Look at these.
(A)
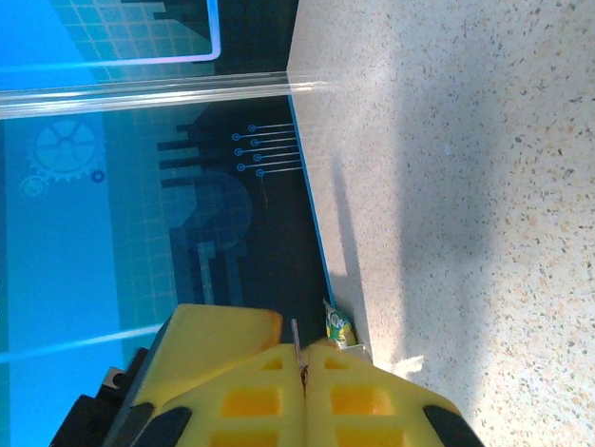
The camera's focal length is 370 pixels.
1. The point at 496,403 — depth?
Approx. 272 millimetres.
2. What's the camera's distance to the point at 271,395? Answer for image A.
Approx. 71 millimetres.
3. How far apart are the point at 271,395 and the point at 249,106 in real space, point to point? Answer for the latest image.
Approx. 855 millimetres.
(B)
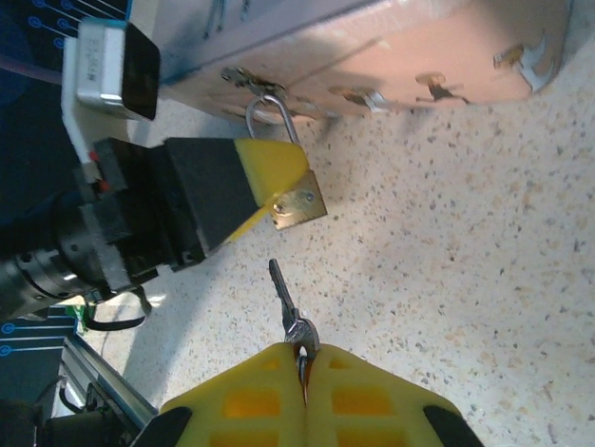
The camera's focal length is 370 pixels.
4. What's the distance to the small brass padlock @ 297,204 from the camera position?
Approx. 199 millimetres.
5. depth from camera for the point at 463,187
Approx. 170 millimetres.
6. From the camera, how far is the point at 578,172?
Approx. 138 millimetres.
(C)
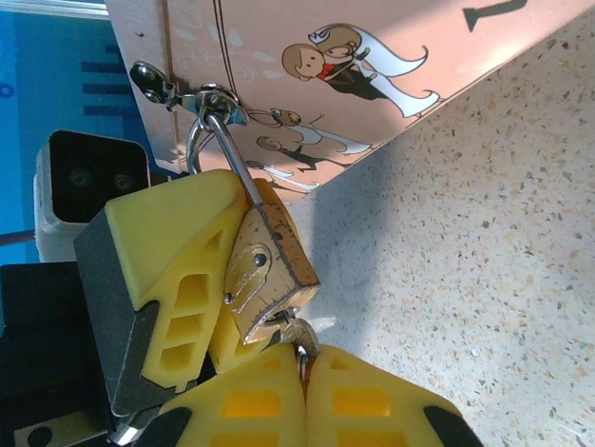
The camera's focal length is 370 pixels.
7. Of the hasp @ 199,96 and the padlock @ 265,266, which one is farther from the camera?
The hasp.
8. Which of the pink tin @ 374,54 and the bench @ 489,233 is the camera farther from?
The bench.
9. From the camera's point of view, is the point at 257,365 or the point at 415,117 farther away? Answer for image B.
The point at 415,117.
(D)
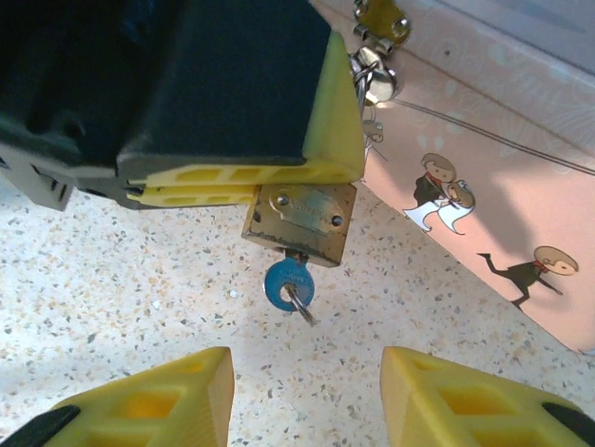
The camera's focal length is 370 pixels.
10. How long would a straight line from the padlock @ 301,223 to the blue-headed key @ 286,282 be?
Approx. 18 millimetres.
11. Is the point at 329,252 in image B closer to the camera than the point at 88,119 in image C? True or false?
True.
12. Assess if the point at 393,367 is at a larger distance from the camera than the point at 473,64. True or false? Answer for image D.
False.
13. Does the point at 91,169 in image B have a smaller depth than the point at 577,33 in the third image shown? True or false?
False.
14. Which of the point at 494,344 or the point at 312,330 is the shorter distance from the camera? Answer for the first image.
The point at 494,344.
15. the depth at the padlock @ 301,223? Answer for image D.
Approx. 103 millimetres.
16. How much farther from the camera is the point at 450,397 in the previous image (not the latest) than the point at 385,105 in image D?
54 millimetres.
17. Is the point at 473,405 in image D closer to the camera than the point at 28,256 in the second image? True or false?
True.
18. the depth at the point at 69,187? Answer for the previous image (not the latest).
Approx. 153 millimetres.
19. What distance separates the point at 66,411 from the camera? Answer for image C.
Approx. 117 millimetres.
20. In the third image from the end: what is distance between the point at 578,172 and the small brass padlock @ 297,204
Approx. 122 millimetres.
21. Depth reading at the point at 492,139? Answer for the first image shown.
Approx. 240 millimetres.
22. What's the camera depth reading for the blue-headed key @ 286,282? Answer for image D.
Approx. 107 millimetres.
